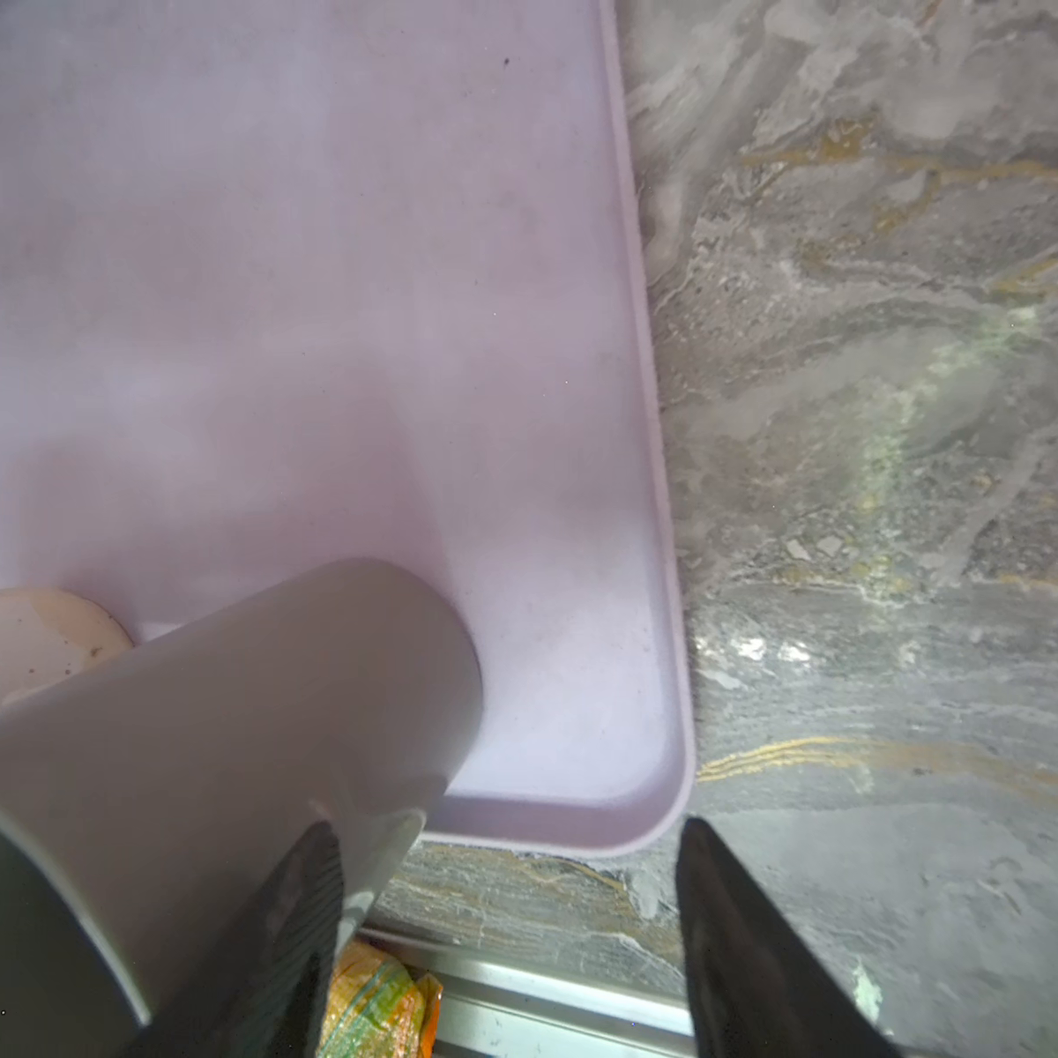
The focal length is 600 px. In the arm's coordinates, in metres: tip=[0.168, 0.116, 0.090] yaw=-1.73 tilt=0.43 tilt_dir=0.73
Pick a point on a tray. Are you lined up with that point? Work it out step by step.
Tray: at (196, 288)
Where the gripper would land: (599, 655)
Error right in the image ≈ -0.134 m
Error up in the image ≈ 0.098 m
Image right, in the arm's axes = (cos(yaw), sin(yaw)) = (cos(-1.73), sin(-1.73)) = (-0.159, -0.987)
Image up, in the arm's axes = (-sin(yaw), cos(yaw)) = (0.987, -0.159)
Move = error right · image right + error up · image up = -0.134 · (-0.159, -0.987) + 0.098 · (0.987, -0.159) = (0.118, 0.117) m
Target = tip + move = (0.168, 0.116) + (0.118, 0.117) = (0.286, 0.233) m
Distance to move = √(0.118² + 0.117²) = 0.166 m
Lined up (within 0.02 m)? 0.166 ≥ 0.02, so no
